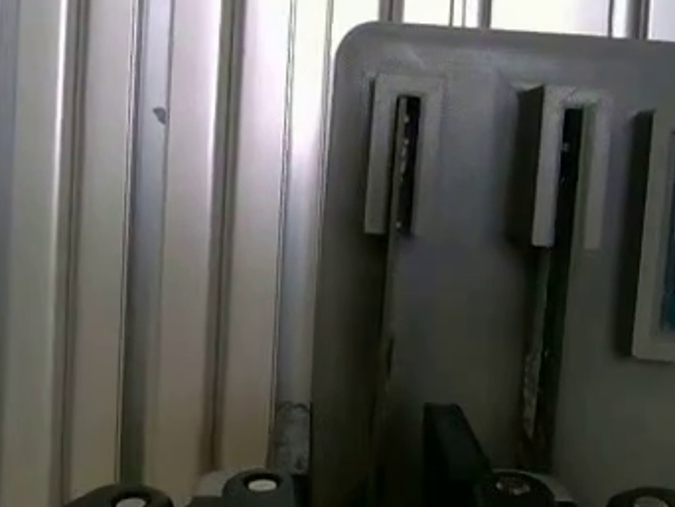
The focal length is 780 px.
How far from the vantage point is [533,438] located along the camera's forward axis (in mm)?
190

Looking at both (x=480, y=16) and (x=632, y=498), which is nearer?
(x=632, y=498)

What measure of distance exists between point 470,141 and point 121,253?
93 millimetres

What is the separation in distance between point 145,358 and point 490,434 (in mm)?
90

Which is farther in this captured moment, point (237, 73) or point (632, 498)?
point (237, 73)

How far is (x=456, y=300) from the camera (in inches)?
7.58

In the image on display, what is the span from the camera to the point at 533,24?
191 millimetres

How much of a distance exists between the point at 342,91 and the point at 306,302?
0.055 m

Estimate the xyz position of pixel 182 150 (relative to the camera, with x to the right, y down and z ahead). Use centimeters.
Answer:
(-4.0, -2.6, 19.7)

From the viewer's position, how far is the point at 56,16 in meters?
0.192

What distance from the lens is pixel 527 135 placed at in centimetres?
17.6

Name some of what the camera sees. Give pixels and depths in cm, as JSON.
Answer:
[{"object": "ram", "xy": [387, 320], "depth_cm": 18.9}, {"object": "flat grey plastic holder", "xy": [468, 283], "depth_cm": 19.2}, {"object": "ribbed aluminium bench", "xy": [74, 144], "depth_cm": 19.7}]

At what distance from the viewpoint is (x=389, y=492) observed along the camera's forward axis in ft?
0.647

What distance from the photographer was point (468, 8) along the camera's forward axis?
0.633 feet

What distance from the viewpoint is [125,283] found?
0.660 ft

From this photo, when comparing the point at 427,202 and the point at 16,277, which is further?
the point at 16,277

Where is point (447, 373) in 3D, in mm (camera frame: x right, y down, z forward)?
(27, 29, 195)

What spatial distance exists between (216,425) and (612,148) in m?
0.121
